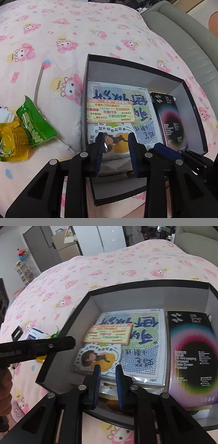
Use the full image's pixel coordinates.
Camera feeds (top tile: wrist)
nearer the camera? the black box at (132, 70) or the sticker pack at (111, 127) The sticker pack is nearer.
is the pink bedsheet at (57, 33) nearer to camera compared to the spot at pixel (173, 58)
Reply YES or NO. YES.
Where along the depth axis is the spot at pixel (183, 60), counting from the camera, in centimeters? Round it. The camera is 51 cm from the spot at pixel (183, 60).
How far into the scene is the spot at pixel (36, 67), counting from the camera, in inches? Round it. The spot at pixel (36, 67) sits about 8 in away.
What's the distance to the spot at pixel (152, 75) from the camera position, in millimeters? Roughly 240 mm.
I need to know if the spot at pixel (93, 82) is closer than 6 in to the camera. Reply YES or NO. NO.
